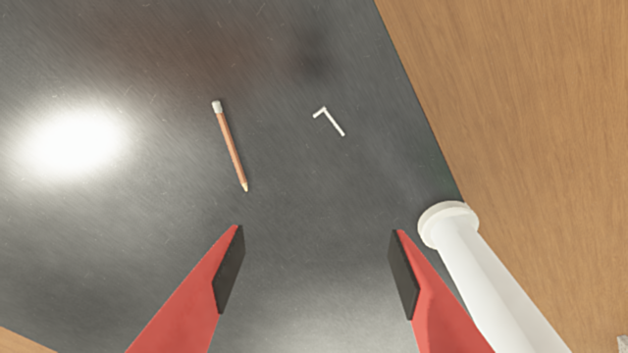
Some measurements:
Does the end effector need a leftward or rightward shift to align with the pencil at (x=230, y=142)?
left

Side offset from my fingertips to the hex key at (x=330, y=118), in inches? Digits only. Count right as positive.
0.5

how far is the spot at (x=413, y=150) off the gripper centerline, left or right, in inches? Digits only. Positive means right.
5.3

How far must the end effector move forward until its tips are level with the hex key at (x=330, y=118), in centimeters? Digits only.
24.2

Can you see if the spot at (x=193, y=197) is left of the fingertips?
yes

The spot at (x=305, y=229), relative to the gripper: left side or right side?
left

